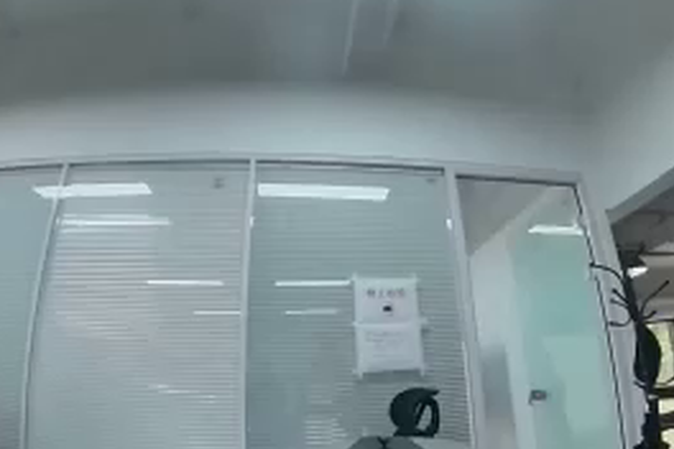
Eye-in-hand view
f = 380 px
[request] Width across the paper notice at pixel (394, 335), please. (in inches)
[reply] About 13.3 inches.
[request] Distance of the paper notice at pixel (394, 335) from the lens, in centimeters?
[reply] About 183.2 centimeters.
